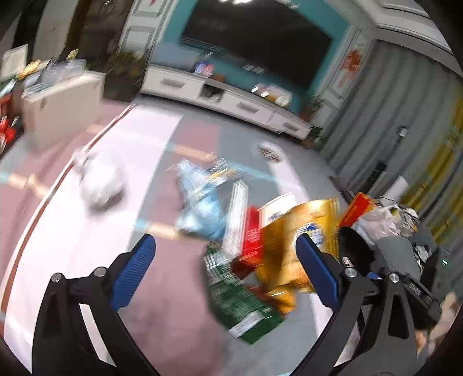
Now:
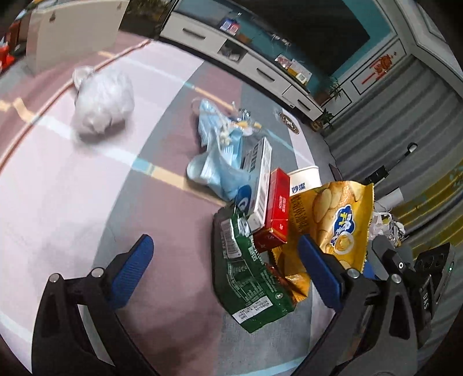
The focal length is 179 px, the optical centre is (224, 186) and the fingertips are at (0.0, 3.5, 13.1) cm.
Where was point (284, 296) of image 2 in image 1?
[270, 309]
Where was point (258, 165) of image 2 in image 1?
[233, 206]
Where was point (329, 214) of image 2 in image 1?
[288, 236]
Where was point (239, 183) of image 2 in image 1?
[219, 224]
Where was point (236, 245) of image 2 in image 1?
[214, 273]
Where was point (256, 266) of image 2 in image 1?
[232, 288]
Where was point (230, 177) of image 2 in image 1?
[210, 222]
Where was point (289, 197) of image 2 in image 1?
[264, 227]
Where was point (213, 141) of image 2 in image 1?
[191, 197]
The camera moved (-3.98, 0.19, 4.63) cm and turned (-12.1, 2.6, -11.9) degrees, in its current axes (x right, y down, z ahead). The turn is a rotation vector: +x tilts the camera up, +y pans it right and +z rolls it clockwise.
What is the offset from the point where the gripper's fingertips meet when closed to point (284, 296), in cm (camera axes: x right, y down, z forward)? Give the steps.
In image 1: (270, 309)
Lens distortion: too large to triangulate
Estimated depth ≈ 14.3 cm
Right of the camera ≈ 5.9 cm
Down from the camera ≈ 10.8 cm
Offset = (right, down, depth) − fingertips = (5.9, 10.8, 14.3) − (0.0, 3.5, 13.1) = (5.9, 7.3, 1.2) cm
If I closed now, would that point be between the fingertips? no
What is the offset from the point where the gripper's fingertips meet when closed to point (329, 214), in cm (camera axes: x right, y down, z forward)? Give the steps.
In image 1: (288, 236)
Lens distortion: too large to triangulate
Estimated depth ≈ 14.0 cm
Right of the camera ≈ 9.5 cm
Down from the camera ≈ 2.5 cm
Offset = (right, down, depth) − fingertips = (9.5, 2.5, 14.0) − (0.0, 3.5, 13.1) = (9.5, -1.0, 0.9) cm
If I closed now, would that point be between the fingertips? no
